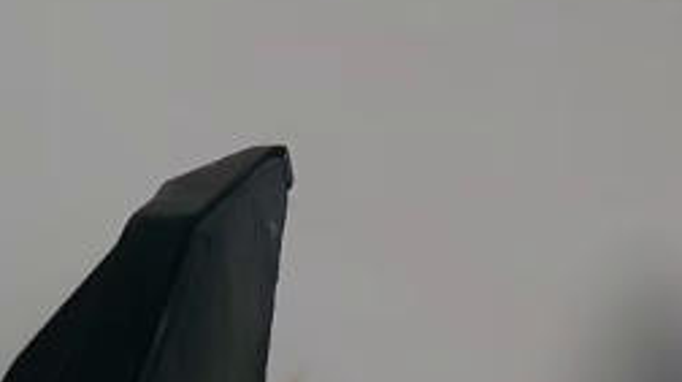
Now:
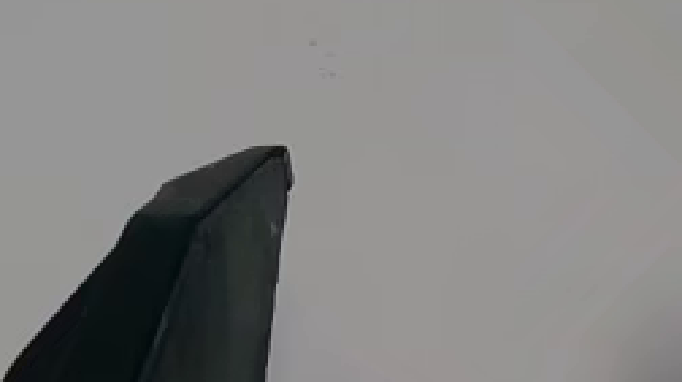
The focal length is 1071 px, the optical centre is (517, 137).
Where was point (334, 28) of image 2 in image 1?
out of view
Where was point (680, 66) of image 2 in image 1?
out of view
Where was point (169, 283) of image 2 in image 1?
on the gripper
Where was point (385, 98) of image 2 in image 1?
out of view
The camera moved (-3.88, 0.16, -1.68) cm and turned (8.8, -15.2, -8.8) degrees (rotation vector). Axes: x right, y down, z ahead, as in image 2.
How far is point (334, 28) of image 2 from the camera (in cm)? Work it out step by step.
Match in image 1: out of view, so can't triangulate
Estimated depth ≈ 22.1 cm
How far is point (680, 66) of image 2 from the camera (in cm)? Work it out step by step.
Match in image 1: out of view, so can't triangulate
Estimated depth ≈ 22.8 cm
